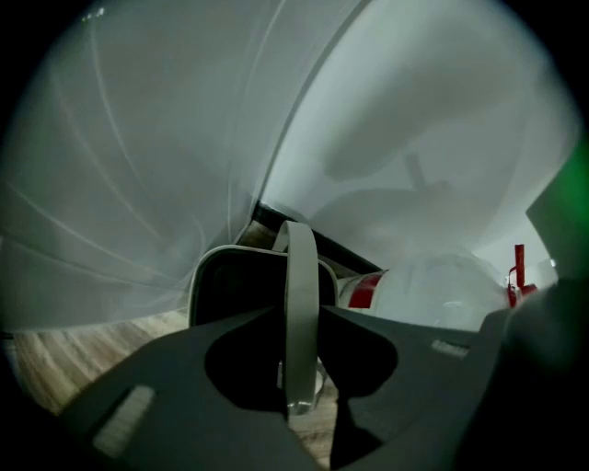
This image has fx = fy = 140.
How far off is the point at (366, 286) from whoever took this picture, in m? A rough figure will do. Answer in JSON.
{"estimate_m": 0.24}
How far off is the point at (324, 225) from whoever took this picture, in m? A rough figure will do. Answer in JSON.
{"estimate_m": 0.36}
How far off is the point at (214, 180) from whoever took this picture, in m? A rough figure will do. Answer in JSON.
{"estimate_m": 0.12}
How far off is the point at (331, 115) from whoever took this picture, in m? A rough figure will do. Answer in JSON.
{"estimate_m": 0.16}
